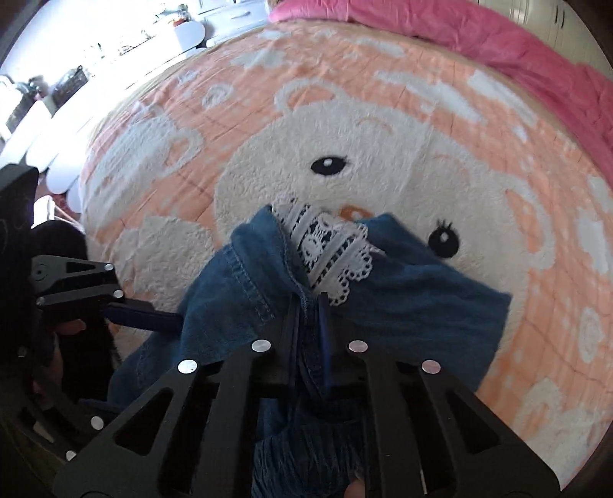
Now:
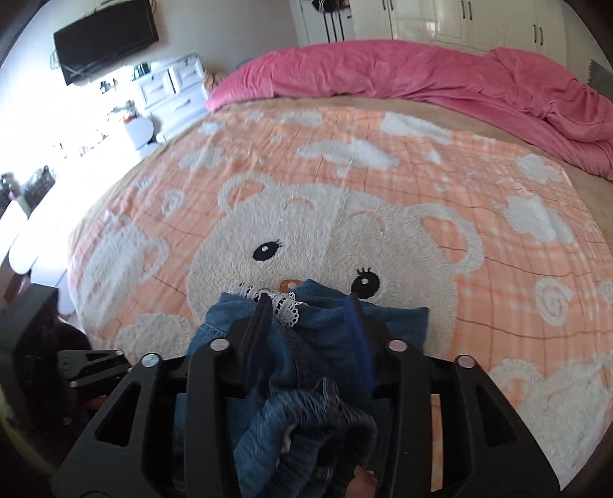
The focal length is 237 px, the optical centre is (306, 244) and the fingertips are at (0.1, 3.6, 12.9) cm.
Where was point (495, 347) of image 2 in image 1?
[542, 362]
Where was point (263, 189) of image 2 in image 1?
[332, 98]
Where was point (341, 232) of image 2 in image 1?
[424, 171]
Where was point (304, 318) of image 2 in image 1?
[378, 273]
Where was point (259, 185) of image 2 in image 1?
[328, 93]
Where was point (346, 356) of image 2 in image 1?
[419, 332]
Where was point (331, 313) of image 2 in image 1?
[417, 272]
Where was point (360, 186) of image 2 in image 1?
[446, 129]
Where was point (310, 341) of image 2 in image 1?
[378, 303]
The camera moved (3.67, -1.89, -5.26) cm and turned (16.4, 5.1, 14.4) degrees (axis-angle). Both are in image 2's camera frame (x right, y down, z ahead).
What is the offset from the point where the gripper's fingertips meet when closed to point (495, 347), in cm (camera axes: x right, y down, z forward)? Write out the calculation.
Same point in image 1: (542, 362)
Lens distortion: too large to triangulate
Depth by eye ≈ 14.3 cm
Right of the camera ≈ 16.6 cm
Down from the camera ≈ 9.1 cm
Offset = (right, down, depth) − fingertips = (16.6, 9.1, 14.3) − (0.1, 3.6, 12.9) = (16.5, 5.5, 1.4) cm
Between the fingers? no
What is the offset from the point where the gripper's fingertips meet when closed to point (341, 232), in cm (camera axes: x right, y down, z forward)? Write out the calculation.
Same point in image 1: (424, 171)
Lens distortion: too large to triangulate
Depth by eye ≈ 26.5 cm
Right of the camera = (x − centre x) × depth ÷ focal length = (341 − 306) × 26.5 ÷ 237 = 3.9 cm
Down from the camera = (y − centre y) × depth ÷ focal length = (232 − 244) × 26.5 ÷ 237 = -1.3 cm
Offset = (right, down, depth) − fingertips = (3.9, -1.3, 26.5) − (0.1, 3.6, 12.9) = (3.8, -4.9, 13.6) cm
Between the fingers? no
